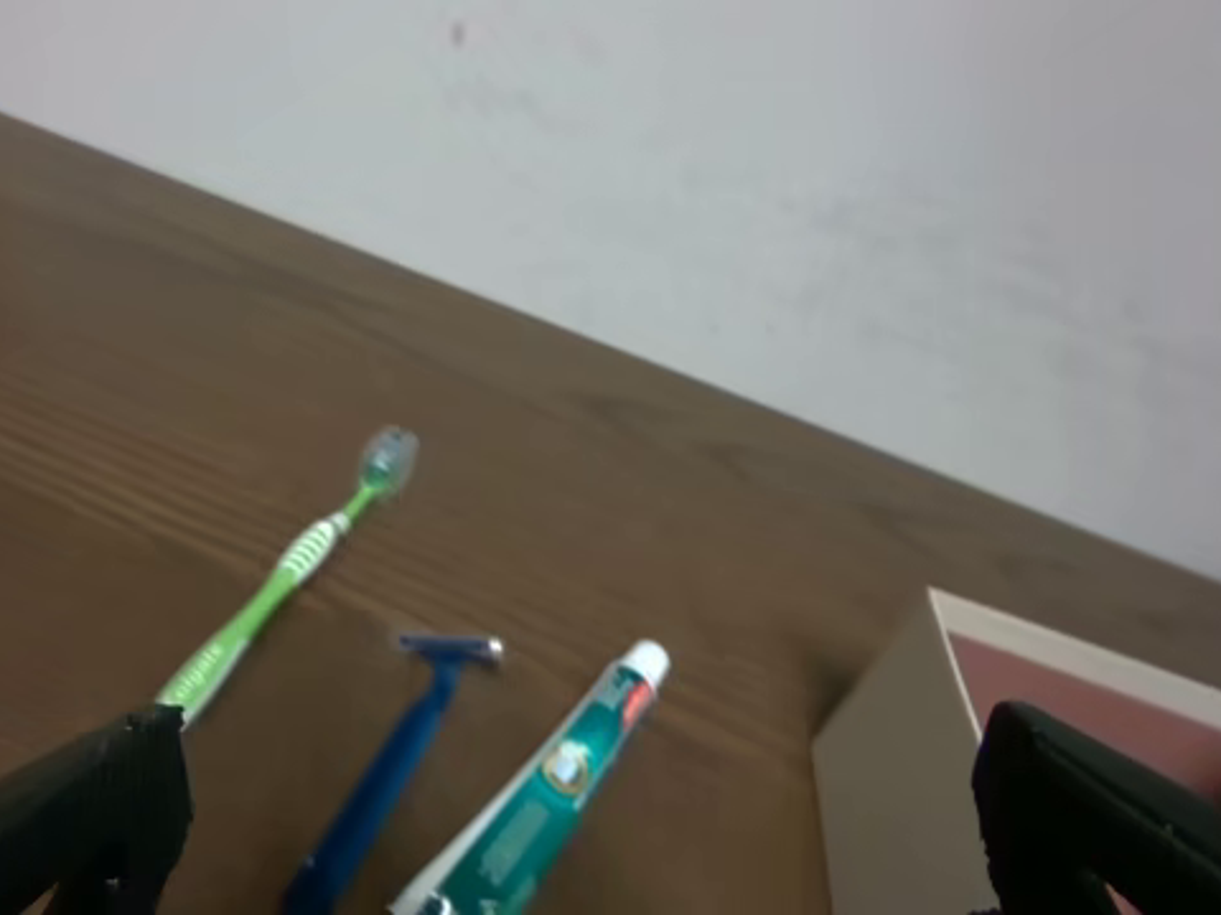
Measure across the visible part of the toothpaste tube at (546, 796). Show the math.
Actual size ≈ 2.5 cm
Edge pixels: (519, 772), (577, 825)
Size in the image = sqrt((577 - 519)^2 + (825 - 772)^2) = 79 px
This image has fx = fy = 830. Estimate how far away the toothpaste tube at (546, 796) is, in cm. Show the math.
Depth = focal length * actual size / size in the image = 830 * 2.5 / 79 = 26.3 cm
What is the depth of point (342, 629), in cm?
31.9
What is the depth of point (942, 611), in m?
0.304
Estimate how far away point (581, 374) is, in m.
0.567
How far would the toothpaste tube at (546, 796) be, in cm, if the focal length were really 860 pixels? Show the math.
Depth = focal length * actual size / size in the image = 860 * 2.5 / 79 = 27.2 cm
